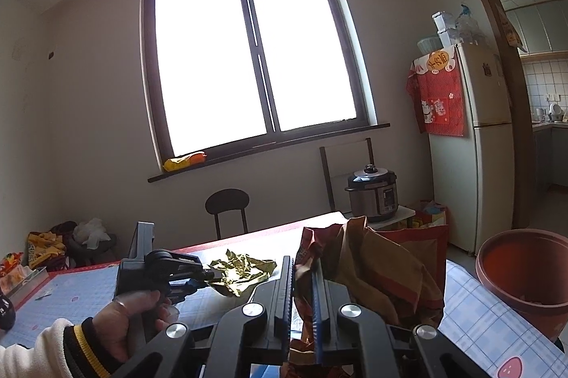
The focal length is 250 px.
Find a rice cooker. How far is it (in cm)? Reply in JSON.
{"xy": [372, 186], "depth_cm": 122.6}
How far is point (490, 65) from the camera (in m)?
1.030
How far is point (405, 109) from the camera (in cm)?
159.3
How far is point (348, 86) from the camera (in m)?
1.665
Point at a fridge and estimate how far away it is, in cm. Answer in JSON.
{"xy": [472, 166], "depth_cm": 121.5}
